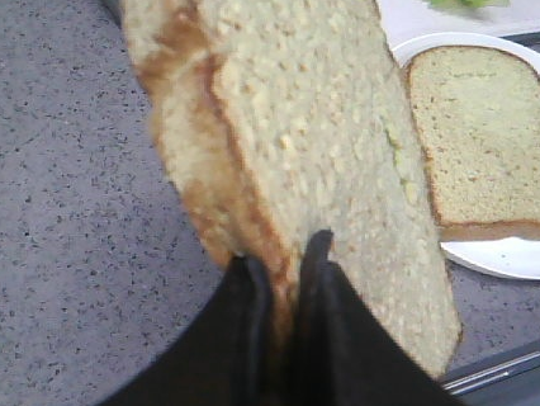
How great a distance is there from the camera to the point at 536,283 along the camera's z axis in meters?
0.36

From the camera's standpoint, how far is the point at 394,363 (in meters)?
0.08

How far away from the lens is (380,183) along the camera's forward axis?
16.6 cm

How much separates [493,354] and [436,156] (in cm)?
11.3

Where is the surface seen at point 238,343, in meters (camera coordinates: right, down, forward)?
(-0.004, 0.019, 0.088)

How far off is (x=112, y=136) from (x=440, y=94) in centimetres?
20.4

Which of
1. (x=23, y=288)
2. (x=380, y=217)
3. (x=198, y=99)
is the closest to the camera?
(x=198, y=99)

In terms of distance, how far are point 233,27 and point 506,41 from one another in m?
0.36

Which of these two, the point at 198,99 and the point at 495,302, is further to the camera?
the point at 495,302

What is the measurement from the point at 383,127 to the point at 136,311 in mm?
189

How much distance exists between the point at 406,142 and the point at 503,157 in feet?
0.69

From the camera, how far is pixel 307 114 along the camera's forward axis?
0.453 ft

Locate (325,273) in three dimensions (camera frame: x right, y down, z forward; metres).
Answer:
(0.010, 0.012, 0.111)

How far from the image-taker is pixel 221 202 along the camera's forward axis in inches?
4.58

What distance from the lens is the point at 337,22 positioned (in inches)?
6.37

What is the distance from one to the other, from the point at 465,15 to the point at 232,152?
40.0 cm

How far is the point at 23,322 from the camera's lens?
307 millimetres

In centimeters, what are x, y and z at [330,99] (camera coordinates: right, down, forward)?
(1.5, -2.5, 14.9)

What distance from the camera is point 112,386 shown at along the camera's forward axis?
0.30 m

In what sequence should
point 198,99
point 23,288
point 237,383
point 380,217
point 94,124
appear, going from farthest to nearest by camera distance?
point 94,124
point 23,288
point 380,217
point 198,99
point 237,383

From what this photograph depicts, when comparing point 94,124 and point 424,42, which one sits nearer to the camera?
point 94,124

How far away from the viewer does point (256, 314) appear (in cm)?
9.9

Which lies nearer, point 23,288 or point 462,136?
point 23,288
